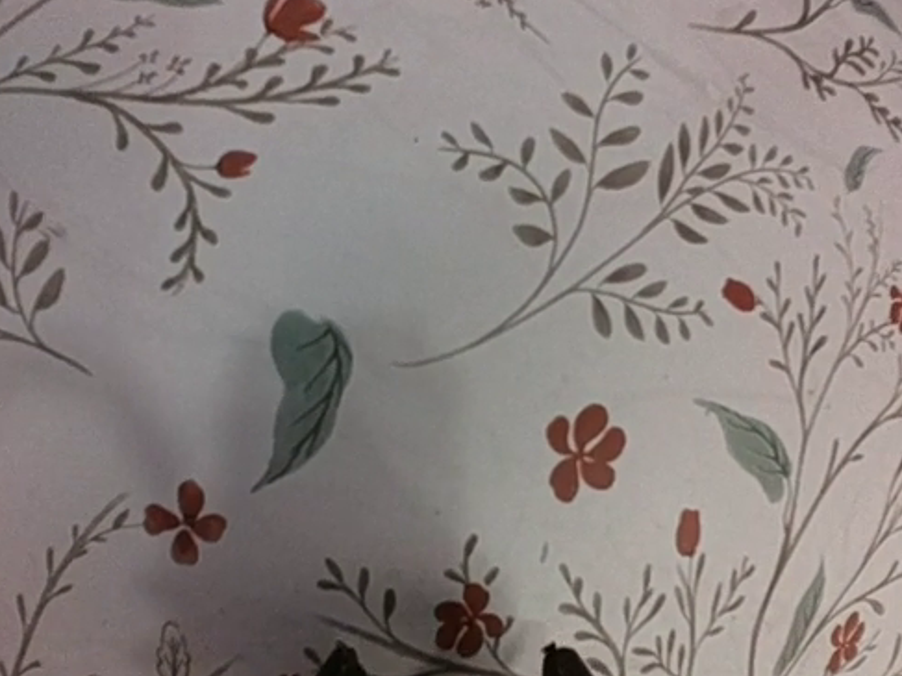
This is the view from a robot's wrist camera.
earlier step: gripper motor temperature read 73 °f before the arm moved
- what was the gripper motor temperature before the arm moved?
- it was 73 °f before the arm moved.
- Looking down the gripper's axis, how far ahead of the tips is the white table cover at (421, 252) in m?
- Roughly 0.038 metres.
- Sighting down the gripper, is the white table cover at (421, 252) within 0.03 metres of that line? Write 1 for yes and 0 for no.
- 0
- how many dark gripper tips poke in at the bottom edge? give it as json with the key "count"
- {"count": 2}
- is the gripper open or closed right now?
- looks open
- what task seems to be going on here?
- unclear, just facing a floral cloth
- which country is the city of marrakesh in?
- morocco
